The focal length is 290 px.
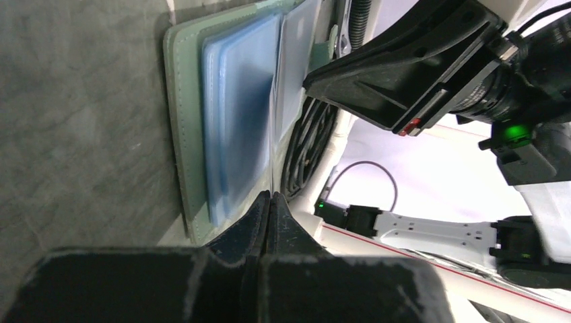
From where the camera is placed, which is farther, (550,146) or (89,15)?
(550,146)

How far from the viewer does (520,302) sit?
0.278 m

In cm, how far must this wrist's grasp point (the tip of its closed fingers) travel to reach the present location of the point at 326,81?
10.5

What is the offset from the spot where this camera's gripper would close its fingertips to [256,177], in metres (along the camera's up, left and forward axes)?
(0.009, 0.012, 0.032)

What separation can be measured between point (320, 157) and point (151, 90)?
32.5cm

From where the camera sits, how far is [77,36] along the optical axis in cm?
6.5

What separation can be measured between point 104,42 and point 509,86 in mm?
285

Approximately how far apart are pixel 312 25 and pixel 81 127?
0.538 feet

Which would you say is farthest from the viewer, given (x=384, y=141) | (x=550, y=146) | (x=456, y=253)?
(x=384, y=141)

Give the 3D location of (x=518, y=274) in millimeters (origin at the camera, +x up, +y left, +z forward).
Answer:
(-162, -340, 418)

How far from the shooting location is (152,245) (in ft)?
0.393

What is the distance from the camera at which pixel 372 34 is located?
14.81 inches

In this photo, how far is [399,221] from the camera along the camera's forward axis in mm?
555

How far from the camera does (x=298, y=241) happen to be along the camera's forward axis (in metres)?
0.084

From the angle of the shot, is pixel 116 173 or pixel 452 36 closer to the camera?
pixel 116 173

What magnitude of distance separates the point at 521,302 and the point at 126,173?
14.20 inches

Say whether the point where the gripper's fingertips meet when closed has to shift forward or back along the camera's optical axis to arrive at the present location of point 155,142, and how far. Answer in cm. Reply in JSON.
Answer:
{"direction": "back", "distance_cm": 4.8}

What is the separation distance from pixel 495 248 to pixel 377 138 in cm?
42.6

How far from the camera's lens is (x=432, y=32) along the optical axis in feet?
0.643

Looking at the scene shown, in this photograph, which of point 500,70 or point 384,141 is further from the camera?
point 384,141

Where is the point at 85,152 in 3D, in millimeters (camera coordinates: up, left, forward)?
(3, 53, 76)

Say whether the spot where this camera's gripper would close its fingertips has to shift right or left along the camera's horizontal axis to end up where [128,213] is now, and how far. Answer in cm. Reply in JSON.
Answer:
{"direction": "left", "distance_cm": 4.8}

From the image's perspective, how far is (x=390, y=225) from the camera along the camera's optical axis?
1.824ft

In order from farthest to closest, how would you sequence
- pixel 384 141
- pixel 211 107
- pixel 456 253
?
pixel 384 141 > pixel 456 253 > pixel 211 107

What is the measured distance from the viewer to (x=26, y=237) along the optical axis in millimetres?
69

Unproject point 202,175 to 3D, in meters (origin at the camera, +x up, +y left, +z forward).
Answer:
(-0.006, 0.036, 0.128)
